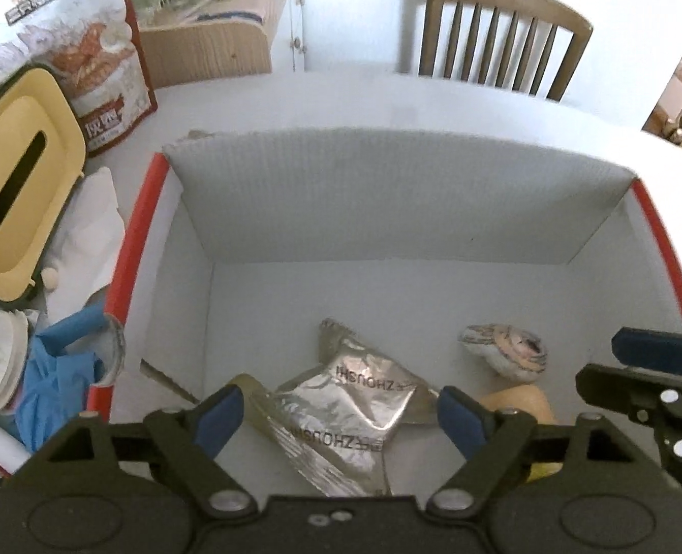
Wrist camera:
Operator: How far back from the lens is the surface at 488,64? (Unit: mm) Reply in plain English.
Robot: 838 millimetres, roughly.
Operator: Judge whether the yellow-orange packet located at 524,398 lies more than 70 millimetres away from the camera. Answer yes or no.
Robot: yes
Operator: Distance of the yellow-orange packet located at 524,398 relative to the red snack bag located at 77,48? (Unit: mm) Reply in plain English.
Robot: Just about 425 millimetres.
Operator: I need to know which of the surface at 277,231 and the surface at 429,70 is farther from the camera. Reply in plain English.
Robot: The surface at 429,70.
